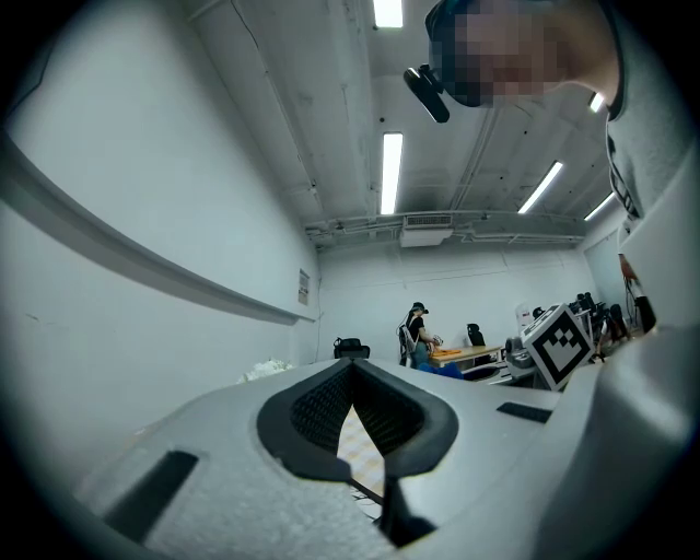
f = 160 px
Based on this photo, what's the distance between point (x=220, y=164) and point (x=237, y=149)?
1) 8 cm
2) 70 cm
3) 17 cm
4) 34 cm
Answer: 4) 34 cm
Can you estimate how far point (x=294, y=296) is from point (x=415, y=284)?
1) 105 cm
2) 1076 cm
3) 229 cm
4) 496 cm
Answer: 3) 229 cm
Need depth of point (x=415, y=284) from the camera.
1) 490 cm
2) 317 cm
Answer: 2) 317 cm
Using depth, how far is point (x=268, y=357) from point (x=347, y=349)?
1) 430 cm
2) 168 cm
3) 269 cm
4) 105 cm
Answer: 4) 105 cm
